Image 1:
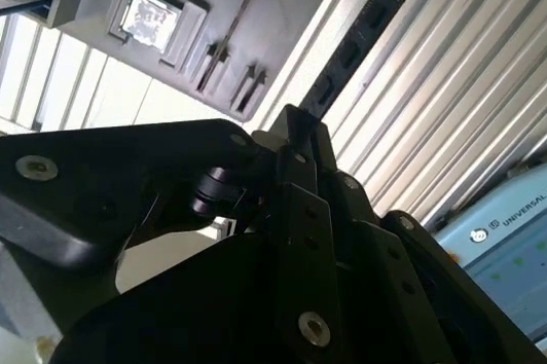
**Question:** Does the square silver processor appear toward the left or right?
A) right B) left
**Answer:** B)

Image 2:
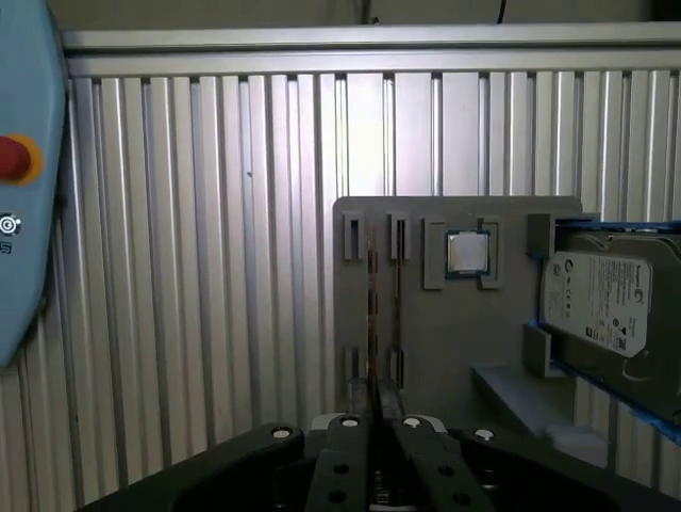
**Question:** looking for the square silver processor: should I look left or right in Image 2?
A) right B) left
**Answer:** A)

